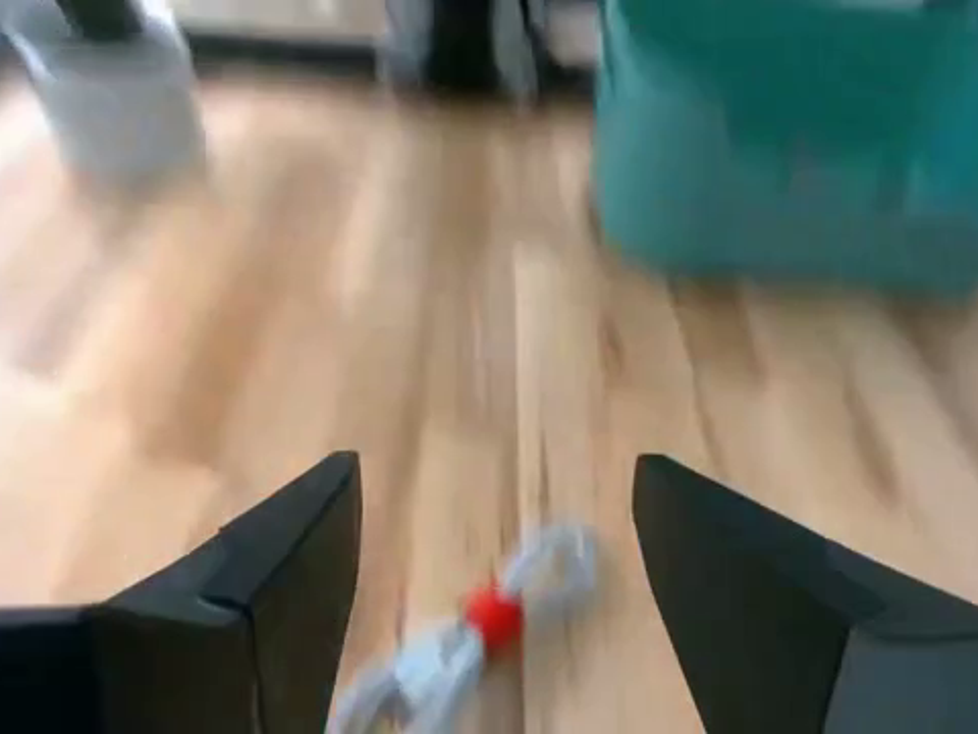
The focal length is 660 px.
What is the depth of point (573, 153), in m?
0.498
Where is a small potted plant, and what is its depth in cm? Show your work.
Location: (104, 49)
Edges: (47, 114), (185, 49)
Size in the image = sqrt((185 - 47)^2 + (114 - 49)^2) = 153 px
Real size: about 9.2 cm
Depth = focal length * real size / size in the image = 660 * 9.2 / 153 = 39.7 cm
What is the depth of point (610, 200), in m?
0.394
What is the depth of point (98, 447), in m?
0.296
